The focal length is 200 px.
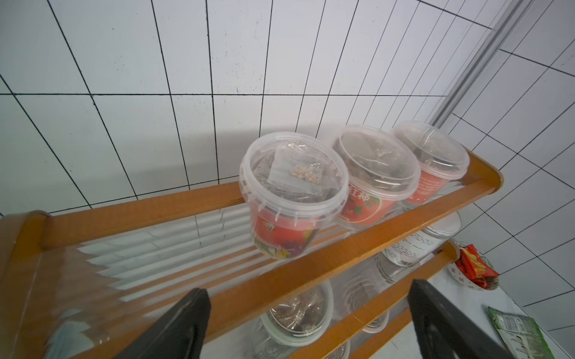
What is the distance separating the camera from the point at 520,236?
0.515 m

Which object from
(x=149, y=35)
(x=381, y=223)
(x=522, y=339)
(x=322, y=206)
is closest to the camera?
(x=322, y=206)

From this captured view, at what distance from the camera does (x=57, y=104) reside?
0.719 feet

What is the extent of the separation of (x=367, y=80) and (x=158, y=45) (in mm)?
360

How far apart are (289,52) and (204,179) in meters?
0.251

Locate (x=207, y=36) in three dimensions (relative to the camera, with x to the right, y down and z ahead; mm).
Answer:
(-106, -162, 243)

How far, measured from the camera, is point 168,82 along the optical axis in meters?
0.255

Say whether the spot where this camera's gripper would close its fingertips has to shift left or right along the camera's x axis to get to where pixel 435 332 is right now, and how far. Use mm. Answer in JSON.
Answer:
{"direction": "right", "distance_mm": 57}

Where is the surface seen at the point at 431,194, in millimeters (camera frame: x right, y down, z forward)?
(139, 14, 205)

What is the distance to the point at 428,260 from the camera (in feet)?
1.123

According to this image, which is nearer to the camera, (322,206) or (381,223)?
(322,206)

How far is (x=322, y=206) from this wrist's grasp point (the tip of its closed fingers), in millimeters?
43

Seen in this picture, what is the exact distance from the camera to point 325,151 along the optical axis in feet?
0.482

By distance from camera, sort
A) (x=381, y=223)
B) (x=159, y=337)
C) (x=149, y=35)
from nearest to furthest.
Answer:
1. (x=159, y=337)
2. (x=381, y=223)
3. (x=149, y=35)

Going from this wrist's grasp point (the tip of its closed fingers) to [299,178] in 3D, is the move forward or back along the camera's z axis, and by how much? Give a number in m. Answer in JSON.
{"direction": "forward", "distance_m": 0.035}

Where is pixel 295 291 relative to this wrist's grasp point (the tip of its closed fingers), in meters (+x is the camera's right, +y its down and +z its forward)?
(0.000, 0.020, 0.039)

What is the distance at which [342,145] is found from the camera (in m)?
0.161

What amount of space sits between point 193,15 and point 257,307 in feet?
0.921

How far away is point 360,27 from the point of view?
1.068ft

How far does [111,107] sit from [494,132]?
0.773 metres

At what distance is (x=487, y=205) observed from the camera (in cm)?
55.3

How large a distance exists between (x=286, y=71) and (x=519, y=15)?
1.821 ft

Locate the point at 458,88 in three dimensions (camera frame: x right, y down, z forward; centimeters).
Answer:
(44.3, -23.3, 54.6)

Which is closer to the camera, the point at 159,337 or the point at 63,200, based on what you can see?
the point at 159,337

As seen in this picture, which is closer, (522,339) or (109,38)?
(109,38)

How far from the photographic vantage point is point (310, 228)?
0.121 meters

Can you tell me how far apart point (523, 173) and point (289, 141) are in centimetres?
64.7
